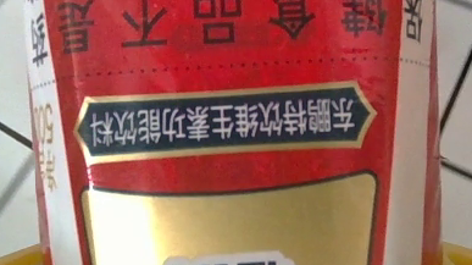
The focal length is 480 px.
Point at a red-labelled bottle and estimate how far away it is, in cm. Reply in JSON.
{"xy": [236, 97], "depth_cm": 6.0}
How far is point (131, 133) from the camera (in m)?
0.060
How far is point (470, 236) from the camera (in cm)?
23.9
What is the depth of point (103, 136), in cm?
6.1
